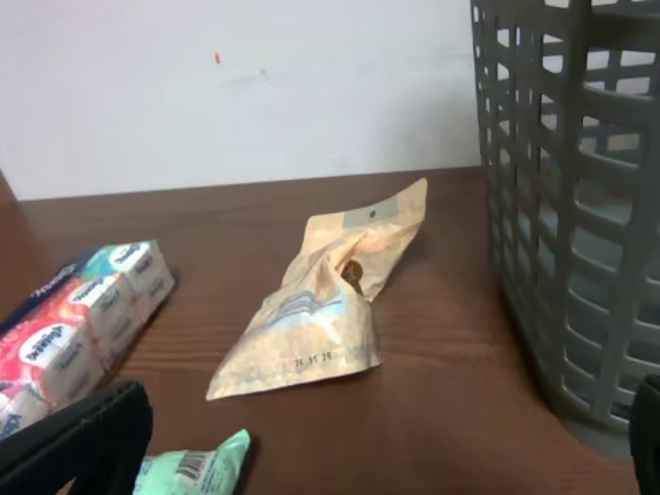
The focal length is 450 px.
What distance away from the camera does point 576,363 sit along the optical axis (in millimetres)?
242

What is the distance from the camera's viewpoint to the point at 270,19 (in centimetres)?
53.7

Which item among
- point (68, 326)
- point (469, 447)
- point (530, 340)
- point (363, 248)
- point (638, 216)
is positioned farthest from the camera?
point (363, 248)

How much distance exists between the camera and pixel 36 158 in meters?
0.672

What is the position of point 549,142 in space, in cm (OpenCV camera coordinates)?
(9.2, -4.4, 18.0)

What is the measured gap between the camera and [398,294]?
15.53 inches

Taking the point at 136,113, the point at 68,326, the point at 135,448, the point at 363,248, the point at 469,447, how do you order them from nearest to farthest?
the point at 135,448
the point at 469,447
the point at 68,326
the point at 363,248
the point at 136,113

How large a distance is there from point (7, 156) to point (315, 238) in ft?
1.670

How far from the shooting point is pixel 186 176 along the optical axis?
664 mm

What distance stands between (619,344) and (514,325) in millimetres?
151

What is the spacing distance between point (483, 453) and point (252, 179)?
0.499 m

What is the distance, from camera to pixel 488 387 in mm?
296

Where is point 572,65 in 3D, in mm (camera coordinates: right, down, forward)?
(83, -62, 147)

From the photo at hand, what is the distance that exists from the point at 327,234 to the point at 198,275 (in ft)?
0.455

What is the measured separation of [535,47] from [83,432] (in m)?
0.195

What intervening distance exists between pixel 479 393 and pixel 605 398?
8.6 centimetres

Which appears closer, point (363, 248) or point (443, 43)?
point (363, 248)

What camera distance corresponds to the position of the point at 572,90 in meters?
0.151

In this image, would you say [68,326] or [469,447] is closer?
[469,447]

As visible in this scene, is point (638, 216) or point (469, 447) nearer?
point (638, 216)

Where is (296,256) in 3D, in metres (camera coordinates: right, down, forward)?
(-0.035, 0.009, 0.475)

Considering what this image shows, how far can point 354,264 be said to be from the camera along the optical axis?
1.237ft

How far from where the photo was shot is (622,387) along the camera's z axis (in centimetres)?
21.5
